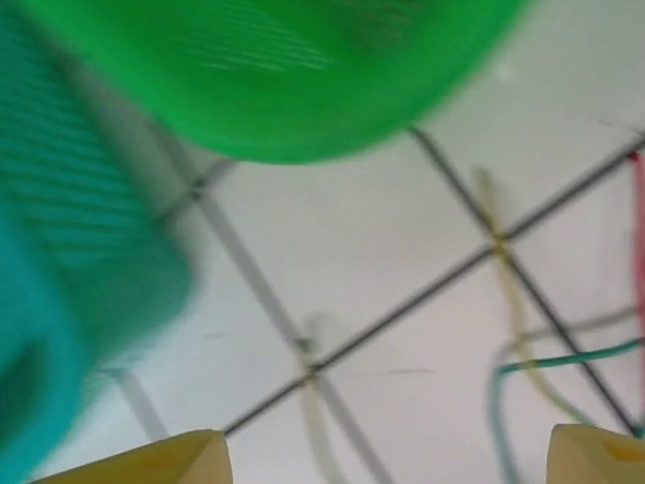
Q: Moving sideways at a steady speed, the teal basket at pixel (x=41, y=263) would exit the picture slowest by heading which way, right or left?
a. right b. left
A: a
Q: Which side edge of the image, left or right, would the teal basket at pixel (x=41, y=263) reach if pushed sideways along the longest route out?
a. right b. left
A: a
